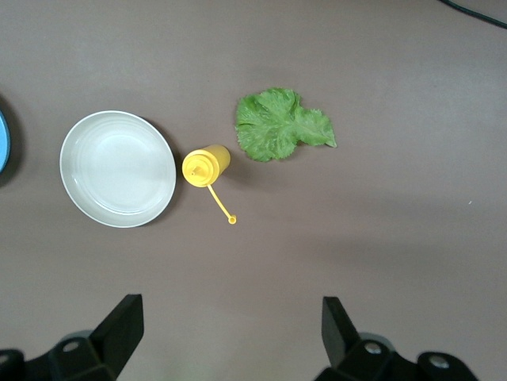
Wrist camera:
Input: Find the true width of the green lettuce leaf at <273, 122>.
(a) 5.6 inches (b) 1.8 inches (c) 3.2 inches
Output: (a)
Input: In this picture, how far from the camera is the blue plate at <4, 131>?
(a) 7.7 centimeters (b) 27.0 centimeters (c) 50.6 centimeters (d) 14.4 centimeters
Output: (c)
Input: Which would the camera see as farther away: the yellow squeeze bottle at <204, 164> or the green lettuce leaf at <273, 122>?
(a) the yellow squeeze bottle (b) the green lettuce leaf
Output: (b)
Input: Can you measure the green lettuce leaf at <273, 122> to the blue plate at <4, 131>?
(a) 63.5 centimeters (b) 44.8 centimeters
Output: (b)
